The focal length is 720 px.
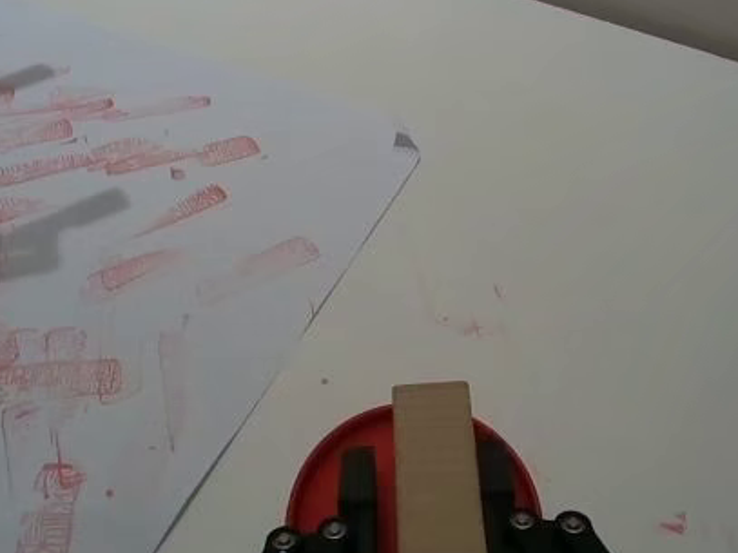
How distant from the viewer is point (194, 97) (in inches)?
11.64

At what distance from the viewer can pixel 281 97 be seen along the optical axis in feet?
0.968

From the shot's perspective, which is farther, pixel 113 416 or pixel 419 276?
pixel 419 276

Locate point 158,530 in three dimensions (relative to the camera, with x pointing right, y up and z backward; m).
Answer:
(-0.055, -0.067, -0.190)

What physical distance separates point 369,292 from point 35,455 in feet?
0.356

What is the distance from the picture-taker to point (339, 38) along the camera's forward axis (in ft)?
1.039

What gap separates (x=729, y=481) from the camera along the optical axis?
19.3cm

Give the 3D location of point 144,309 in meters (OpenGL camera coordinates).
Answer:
(-0.072, -0.010, -0.232)

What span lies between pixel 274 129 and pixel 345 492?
169 mm

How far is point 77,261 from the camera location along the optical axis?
0.244m

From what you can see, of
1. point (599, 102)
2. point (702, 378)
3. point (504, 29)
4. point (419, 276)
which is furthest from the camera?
point (504, 29)

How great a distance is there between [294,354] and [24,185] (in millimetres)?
125

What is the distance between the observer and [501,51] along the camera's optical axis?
0.308 m

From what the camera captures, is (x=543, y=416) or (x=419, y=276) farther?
(x=419, y=276)

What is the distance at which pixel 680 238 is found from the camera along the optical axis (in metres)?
0.246

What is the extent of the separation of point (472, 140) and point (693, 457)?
0.142m

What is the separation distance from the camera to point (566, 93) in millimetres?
292
